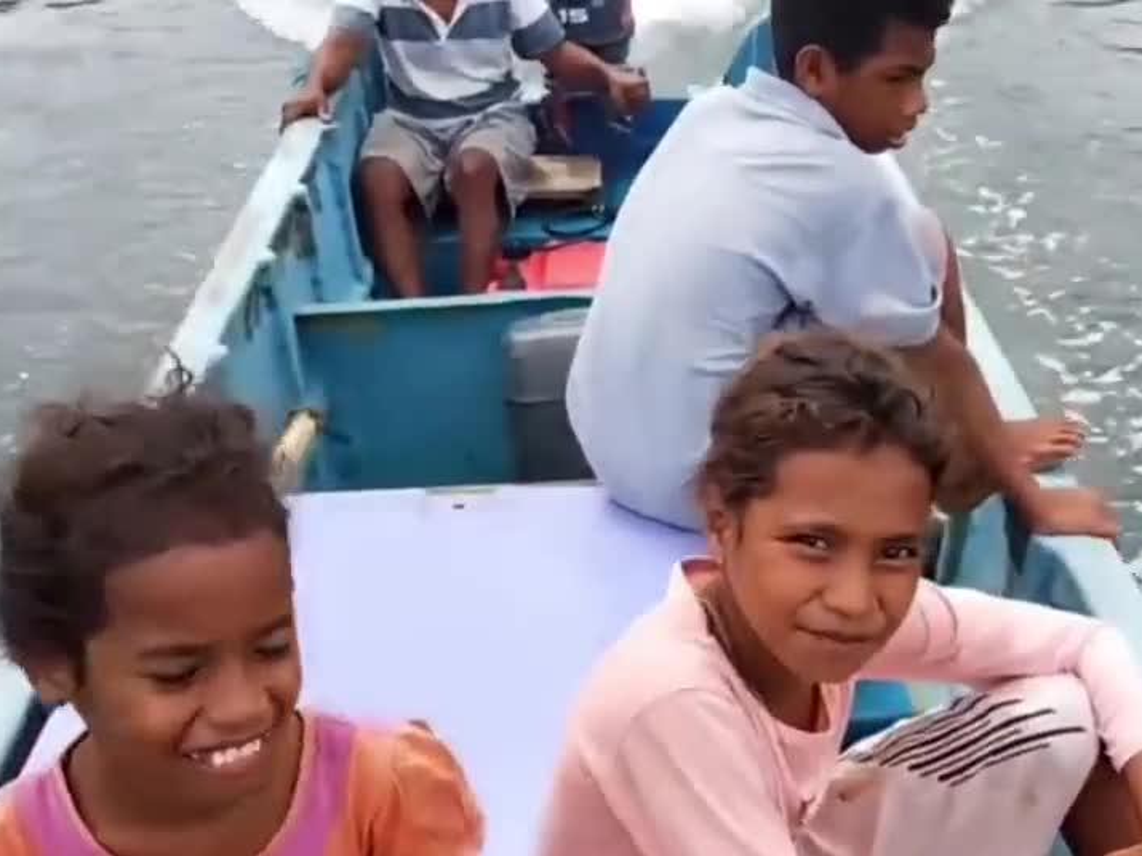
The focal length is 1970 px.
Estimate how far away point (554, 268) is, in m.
3.592
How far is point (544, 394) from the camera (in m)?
2.777
